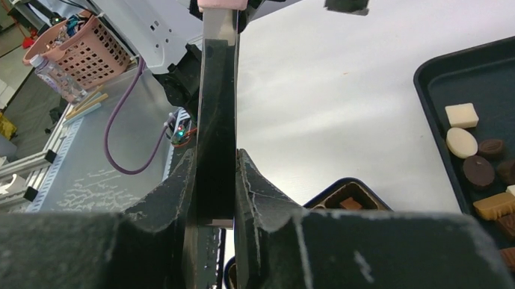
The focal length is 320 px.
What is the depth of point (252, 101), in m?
0.60
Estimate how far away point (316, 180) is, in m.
0.43
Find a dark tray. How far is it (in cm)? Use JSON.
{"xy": [484, 75], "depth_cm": 40.8}
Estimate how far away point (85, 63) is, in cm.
90.7
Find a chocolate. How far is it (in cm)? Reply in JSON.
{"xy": [478, 169], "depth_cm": 32.8}
